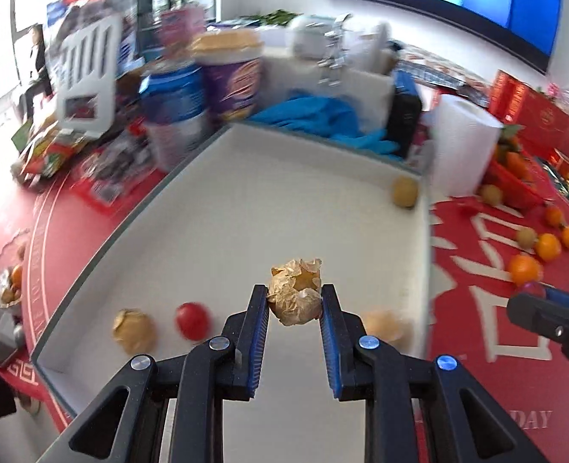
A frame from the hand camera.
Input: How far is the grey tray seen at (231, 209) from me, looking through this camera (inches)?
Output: 8.7 inches.
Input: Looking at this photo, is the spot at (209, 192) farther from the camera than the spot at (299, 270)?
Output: Yep.
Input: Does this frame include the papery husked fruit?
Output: Yep.
